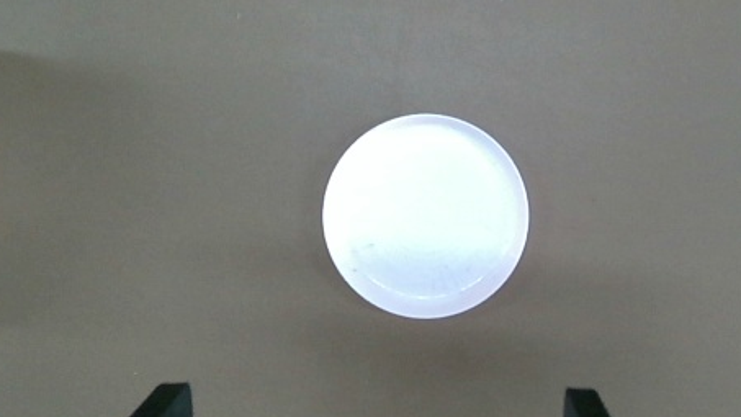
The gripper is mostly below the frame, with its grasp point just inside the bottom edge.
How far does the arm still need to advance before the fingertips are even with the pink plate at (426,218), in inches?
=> 16.3
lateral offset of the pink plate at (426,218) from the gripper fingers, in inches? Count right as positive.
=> 0.6
